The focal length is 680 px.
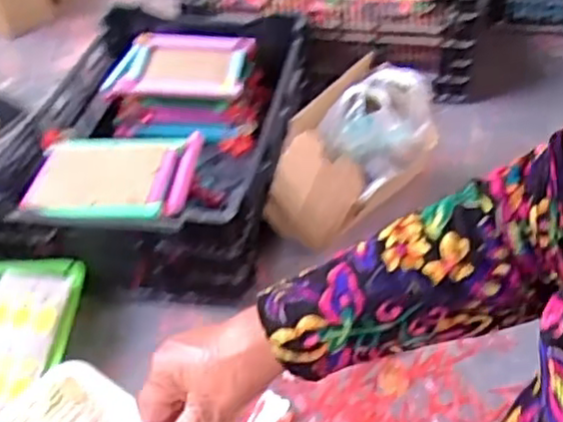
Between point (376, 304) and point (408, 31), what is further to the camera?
point (408, 31)

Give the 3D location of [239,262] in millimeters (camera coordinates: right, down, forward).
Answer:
(-59, 78, 1016)

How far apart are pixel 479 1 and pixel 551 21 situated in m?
0.422

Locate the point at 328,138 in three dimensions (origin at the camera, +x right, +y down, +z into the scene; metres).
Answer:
(0.071, -0.104, 0.979)

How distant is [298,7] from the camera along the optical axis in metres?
1.400

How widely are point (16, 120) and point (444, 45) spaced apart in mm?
803

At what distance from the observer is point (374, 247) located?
42.9cm

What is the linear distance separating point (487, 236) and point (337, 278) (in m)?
0.096

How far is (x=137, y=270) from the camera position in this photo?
1042 millimetres

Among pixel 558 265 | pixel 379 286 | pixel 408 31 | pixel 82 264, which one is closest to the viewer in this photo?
pixel 558 265

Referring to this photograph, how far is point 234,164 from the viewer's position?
1325 mm

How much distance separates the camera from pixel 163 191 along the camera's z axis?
1.002 m

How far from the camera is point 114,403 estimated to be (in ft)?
2.267

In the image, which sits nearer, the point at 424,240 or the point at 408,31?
the point at 424,240

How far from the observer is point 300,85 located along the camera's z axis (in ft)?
4.602

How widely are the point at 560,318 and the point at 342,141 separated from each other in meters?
0.798

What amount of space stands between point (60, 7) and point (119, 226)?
45.95 inches

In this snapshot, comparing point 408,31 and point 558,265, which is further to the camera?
point 408,31

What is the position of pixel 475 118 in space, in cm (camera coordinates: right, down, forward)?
(41.7, -19.8, 141.2)

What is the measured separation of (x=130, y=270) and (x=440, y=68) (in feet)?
2.448

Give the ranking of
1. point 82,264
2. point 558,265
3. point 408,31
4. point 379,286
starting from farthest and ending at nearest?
point 408,31 → point 82,264 → point 379,286 → point 558,265

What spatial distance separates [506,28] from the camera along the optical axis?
5.320 ft

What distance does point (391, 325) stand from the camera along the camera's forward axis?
41.3 cm
